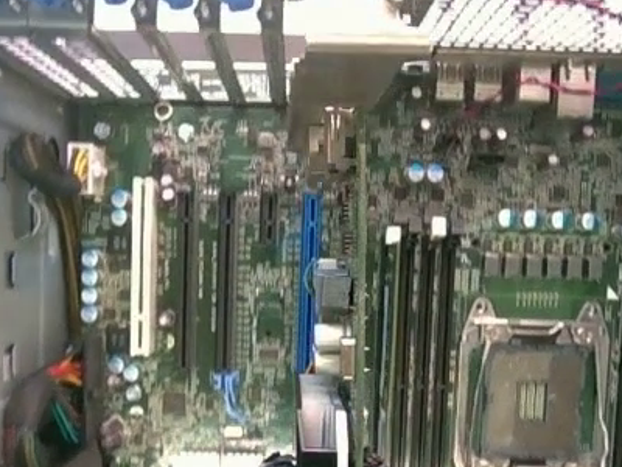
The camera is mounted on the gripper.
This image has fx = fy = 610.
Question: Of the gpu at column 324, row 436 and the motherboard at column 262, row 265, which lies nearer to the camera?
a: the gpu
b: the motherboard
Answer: a: the gpu

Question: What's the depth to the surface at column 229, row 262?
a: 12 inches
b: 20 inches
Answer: a: 12 inches

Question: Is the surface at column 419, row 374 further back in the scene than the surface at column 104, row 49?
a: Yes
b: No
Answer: a: Yes

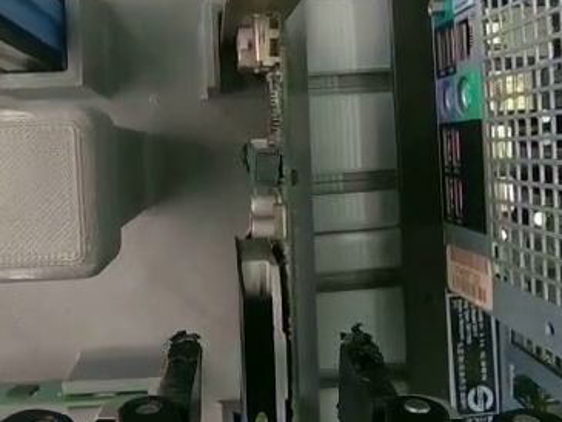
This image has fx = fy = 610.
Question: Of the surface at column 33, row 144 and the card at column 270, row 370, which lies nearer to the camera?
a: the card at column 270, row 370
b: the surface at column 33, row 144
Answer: b: the surface at column 33, row 144

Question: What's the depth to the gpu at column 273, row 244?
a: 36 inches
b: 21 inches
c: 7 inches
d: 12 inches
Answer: c: 7 inches

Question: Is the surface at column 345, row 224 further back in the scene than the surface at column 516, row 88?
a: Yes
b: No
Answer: a: Yes

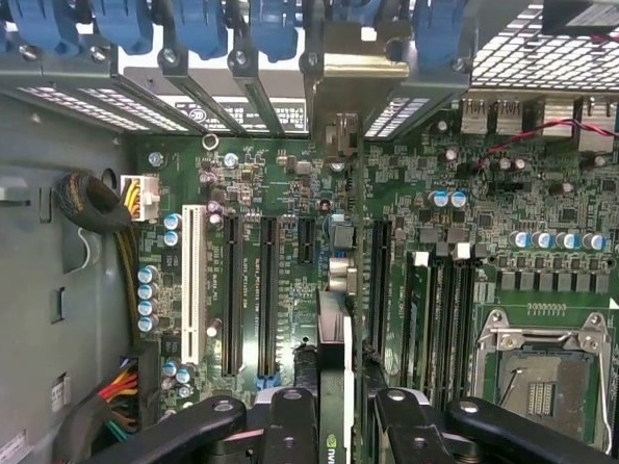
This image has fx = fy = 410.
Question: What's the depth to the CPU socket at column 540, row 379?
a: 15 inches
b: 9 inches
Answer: b: 9 inches

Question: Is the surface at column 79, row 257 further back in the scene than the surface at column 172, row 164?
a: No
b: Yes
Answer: a: No

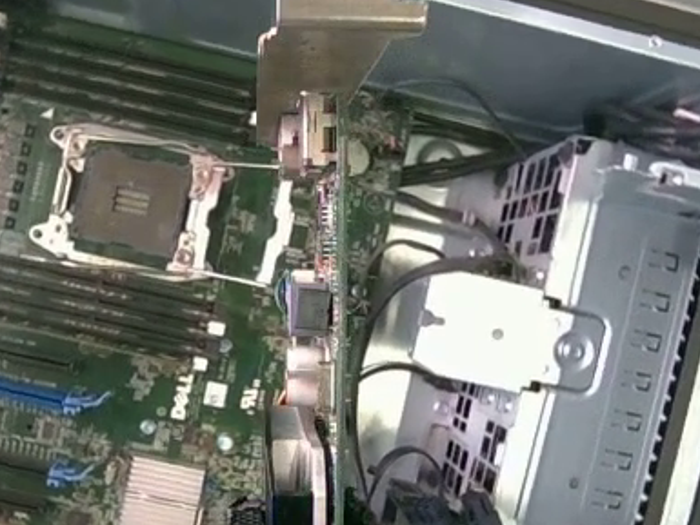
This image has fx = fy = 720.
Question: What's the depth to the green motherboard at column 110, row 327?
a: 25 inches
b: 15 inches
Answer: b: 15 inches

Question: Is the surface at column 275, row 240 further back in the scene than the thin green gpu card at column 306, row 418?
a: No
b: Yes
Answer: b: Yes

